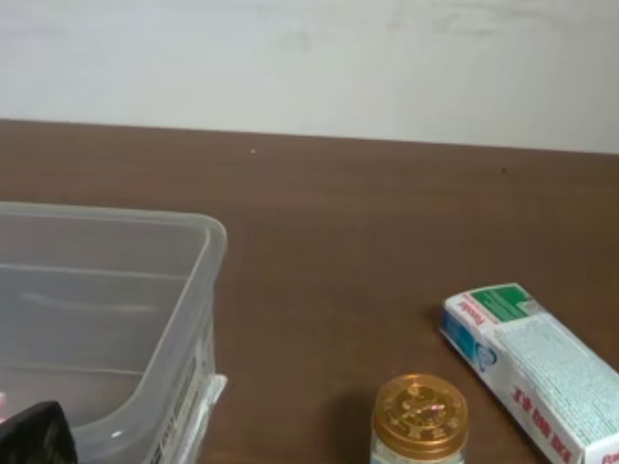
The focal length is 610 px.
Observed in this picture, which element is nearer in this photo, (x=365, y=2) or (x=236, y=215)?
(x=236, y=215)

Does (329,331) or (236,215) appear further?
(236,215)

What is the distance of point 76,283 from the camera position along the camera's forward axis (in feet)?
1.018

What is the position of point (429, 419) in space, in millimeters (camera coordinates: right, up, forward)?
(49, -76, 247)

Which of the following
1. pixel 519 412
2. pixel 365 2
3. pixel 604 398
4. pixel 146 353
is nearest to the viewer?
pixel 604 398

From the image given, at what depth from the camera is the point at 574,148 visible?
1.961 feet

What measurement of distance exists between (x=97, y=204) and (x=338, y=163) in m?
0.211

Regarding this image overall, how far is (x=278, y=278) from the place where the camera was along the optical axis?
42.0cm

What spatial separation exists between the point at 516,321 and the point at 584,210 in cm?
21.9

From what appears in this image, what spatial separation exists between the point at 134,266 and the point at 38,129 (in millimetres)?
402

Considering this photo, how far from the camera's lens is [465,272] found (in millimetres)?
425

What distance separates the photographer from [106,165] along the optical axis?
0.568 meters

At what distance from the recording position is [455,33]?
55.3 centimetres

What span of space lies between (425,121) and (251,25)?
0.628 feet

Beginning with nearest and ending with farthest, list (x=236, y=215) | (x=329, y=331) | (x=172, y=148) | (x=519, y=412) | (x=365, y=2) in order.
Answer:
1. (x=519, y=412)
2. (x=329, y=331)
3. (x=236, y=215)
4. (x=365, y=2)
5. (x=172, y=148)

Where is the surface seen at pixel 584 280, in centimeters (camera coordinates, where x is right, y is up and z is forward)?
(19.3, -3.4, 41.5)

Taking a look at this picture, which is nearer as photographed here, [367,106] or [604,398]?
[604,398]

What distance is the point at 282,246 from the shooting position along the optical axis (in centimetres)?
45.4

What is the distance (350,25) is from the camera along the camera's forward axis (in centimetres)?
56.3

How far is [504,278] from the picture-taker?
41.8 centimetres

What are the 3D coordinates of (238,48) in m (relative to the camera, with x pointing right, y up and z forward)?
(-0.066, 0.176, 0.588)

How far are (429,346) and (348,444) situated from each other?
0.283ft

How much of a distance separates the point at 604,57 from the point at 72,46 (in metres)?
0.510
